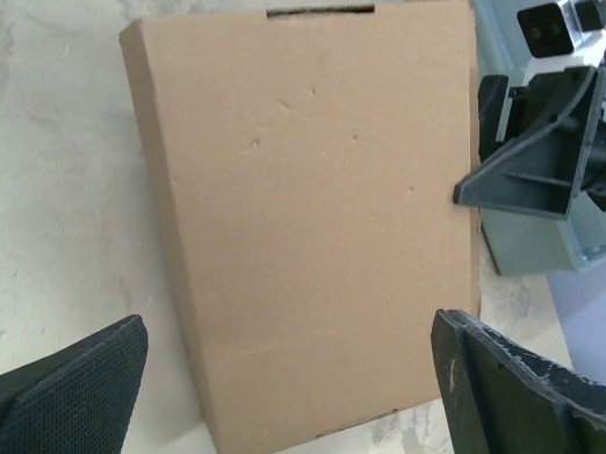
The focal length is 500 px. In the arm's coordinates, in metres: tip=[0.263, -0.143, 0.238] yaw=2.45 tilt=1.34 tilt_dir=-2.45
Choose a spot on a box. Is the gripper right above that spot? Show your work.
Box: pixel (307, 115)
Spot straight below the gripper: (76, 394)
Error right in the image ~ 0.043 m
Error up in the image ~ 0.129 m
Image right, in the arm's axes = (cos(yaw), sin(yaw)) = (cos(2.45), sin(2.45)) = (-0.770, 0.638)
Image up, in the arm's axes = (-sin(yaw), cos(yaw)) = (-0.638, -0.770)
Move = error right * image right + error up * image up = 0.043 * (-0.770, 0.638) + 0.129 * (-0.638, -0.770) = (-0.115, -0.072) m
Target = tip + move = (0.263, -0.143) + (-0.115, -0.072) = (0.148, -0.215) m
Length of the move = sqrt((-0.115)**2 + (-0.072)**2) = 0.136 m
Lined up (within 0.02 m)? 0.136 >= 0.02, so no
